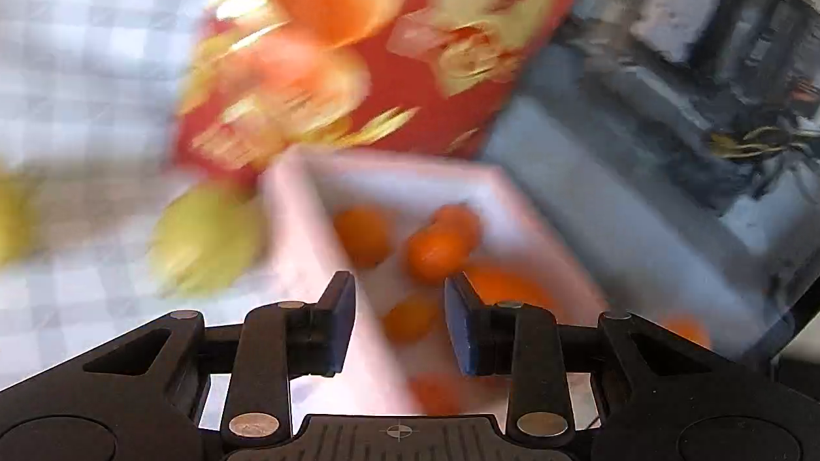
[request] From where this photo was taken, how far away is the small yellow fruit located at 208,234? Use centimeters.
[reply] 24 cm, roughly.
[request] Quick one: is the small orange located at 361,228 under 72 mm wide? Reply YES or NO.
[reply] YES
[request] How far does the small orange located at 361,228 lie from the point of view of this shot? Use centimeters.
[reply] I'd say 32 cm.
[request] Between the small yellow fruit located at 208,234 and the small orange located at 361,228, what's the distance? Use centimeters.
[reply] About 11 cm apart.
